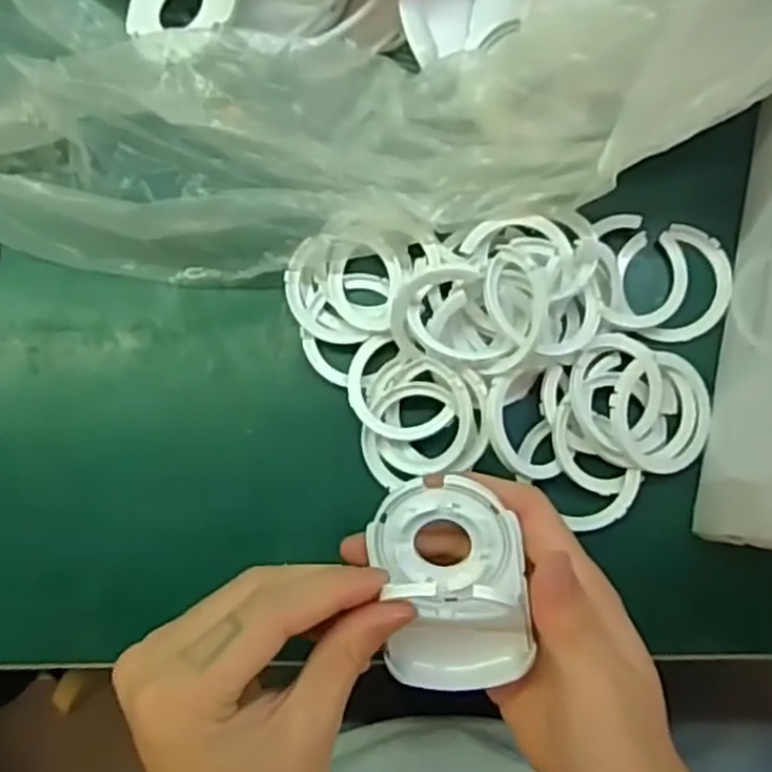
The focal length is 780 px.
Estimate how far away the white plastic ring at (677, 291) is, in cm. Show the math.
Opposite edges: (606, 308), (727, 308)
True size ~ 5.3 cm
Size in pixels = 727 - 606 = 121 px
Distance from the camera = focal length * true size / size in pixels = 780 * 5.3 / 121 = 34.2 cm
